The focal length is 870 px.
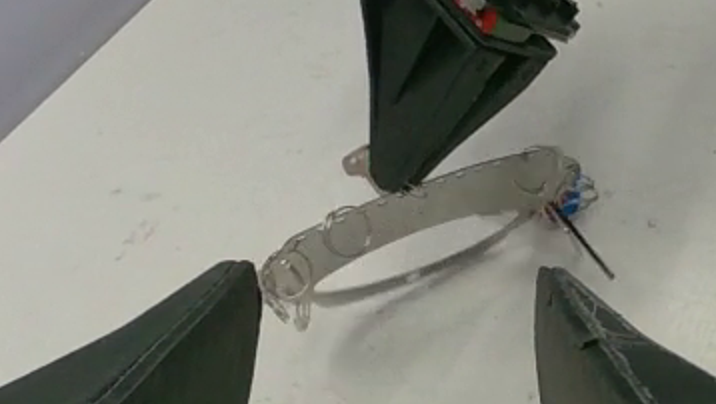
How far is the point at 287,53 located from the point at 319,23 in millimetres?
38

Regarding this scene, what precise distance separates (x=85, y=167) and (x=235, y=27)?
0.570 feet

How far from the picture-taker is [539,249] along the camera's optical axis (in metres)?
0.480

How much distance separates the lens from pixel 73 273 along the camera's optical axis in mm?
590

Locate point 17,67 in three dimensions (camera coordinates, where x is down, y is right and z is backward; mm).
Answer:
(-119, -298, -780)

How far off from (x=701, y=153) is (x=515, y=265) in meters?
0.129

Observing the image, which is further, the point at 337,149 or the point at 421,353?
the point at 337,149

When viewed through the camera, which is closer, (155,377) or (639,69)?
(155,377)

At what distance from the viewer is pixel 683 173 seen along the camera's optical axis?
0.484m

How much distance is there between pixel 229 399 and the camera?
0.129 m

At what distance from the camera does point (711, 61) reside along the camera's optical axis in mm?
536

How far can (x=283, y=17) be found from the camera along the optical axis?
0.727 m

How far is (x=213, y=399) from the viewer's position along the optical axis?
0.120 m

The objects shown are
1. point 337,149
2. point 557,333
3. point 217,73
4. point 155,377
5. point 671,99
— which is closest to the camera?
point 155,377

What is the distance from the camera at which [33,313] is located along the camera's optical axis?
1.894ft

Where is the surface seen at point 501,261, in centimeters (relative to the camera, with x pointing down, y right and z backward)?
(3.3, 8.1, -48.2)

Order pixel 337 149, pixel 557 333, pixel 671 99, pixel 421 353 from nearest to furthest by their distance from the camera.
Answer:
pixel 557 333
pixel 421 353
pixel 671 99
pixel 337 149

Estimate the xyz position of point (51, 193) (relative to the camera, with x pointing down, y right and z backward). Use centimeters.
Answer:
(-0.7, -22.7, -66.1)

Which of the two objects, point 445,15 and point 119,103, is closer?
point 445,15

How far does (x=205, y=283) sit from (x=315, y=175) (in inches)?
17.70

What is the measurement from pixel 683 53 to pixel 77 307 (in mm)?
424

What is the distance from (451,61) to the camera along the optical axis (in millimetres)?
328
